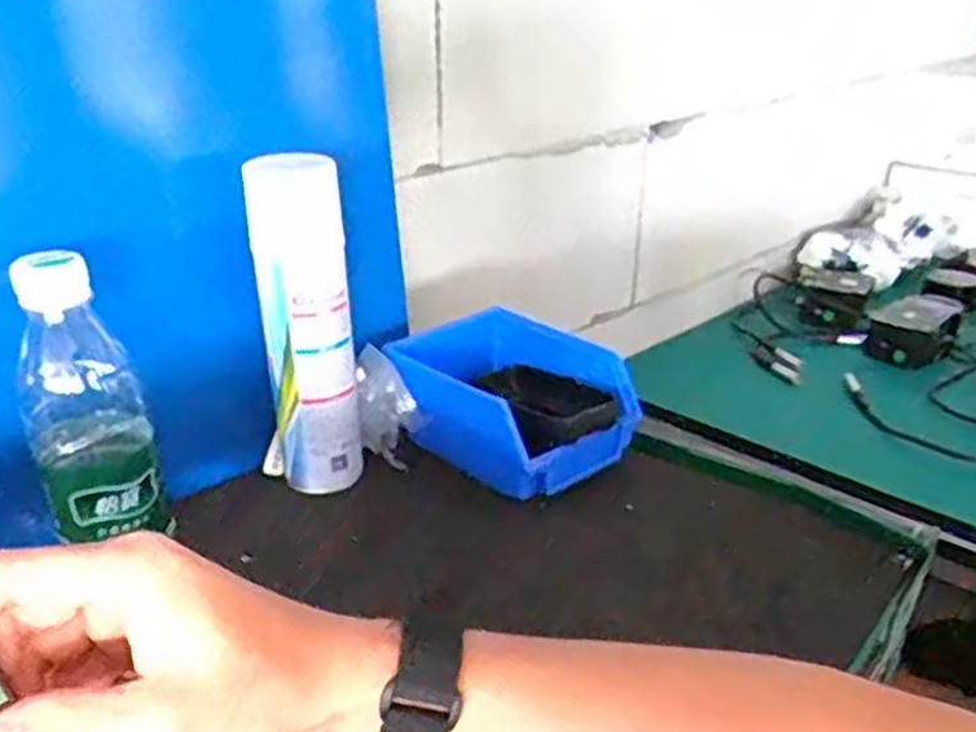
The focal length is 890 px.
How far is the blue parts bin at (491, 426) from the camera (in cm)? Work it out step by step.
Opposite edges: (415, 409), (641, 409)
True span ≈ 14.9 cm
Apparent span = 641 - 415 = 226 px
Depth = focal length · true span / apparent span = 890 · 14.9 / 226 = 58.7 cm
